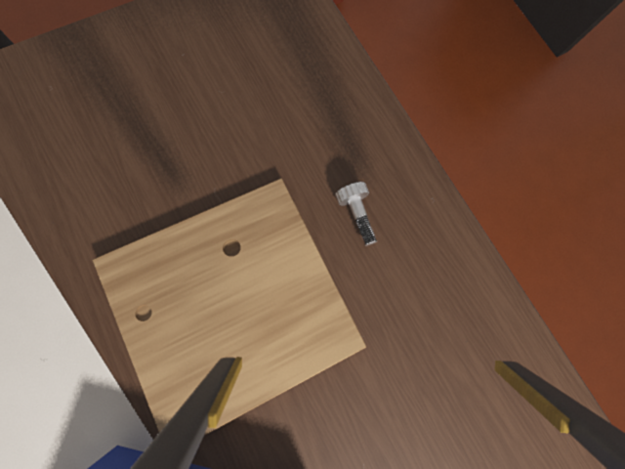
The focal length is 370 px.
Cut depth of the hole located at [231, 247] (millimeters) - 7 millimetres
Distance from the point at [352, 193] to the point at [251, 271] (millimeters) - 72 millimetres
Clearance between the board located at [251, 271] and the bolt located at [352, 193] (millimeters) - 24 millimetres
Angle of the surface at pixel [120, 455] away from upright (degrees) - 0°
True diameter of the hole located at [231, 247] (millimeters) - 10 millimetres
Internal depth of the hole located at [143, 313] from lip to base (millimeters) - 3 millimetres
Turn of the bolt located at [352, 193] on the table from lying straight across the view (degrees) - 71°
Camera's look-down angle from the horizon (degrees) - 76°
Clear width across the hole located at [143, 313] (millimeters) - 9 millimetres
